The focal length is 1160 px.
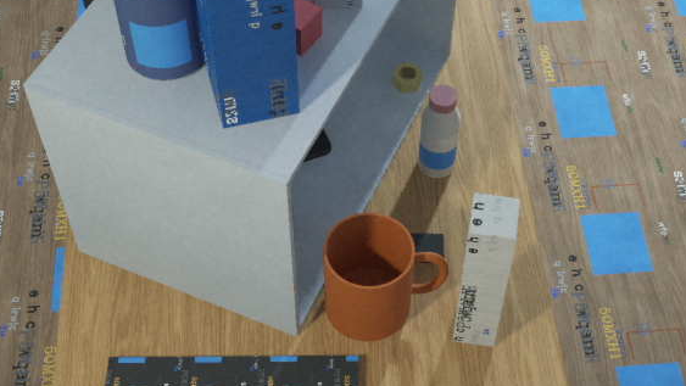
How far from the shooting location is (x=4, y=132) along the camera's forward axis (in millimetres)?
2178

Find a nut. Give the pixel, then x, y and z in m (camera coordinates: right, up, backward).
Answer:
(407, 83), at (0.076, 0.129, -1.357)

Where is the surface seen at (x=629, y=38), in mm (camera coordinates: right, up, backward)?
(582, 315, -2324)

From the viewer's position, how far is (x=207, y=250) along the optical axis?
112.4cm

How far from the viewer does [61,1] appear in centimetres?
237.9

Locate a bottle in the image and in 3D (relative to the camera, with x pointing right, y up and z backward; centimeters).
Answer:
[439, 133], at (10.3, 6.4, -124.0)

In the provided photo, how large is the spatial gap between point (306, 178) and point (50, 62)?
341mm

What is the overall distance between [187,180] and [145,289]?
221 mm

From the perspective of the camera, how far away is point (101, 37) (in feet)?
3.53

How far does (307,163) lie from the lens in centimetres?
130.8

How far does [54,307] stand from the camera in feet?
6.42

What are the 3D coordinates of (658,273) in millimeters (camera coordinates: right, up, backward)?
(550, -140, -1989)

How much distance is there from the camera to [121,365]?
1153 millimetres

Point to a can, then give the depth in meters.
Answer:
[156, 7], 0.966 meters

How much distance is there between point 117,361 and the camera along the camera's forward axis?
1156mm
